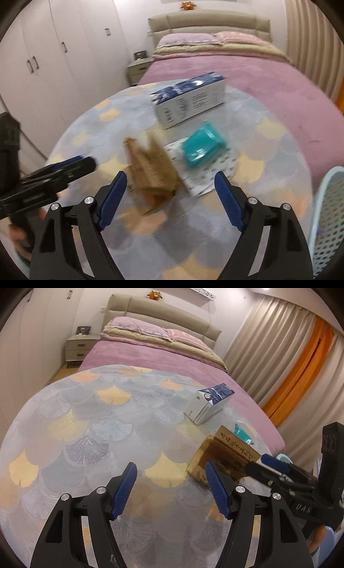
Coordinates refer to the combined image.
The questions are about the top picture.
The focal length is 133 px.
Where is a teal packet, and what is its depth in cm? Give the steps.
Position in the image: (202, 146)
Edge pixels: (183, 157), (219, 135)
Size in the image = sqrt((219 - 183)^2 + (157 - 135)^2) = 42 px
Actual size: about 5.2 cm
Distance from the camera = focal length * actual size / size in the image = 133 * 5.2 / 42 = 16.5 cm
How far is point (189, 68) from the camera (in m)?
0.920
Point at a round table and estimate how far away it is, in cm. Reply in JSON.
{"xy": [204, 236], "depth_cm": 11.3}
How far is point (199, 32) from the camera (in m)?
1.358
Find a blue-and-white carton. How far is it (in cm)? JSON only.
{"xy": [189, 101], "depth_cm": 20.0}
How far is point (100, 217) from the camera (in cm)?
6.0
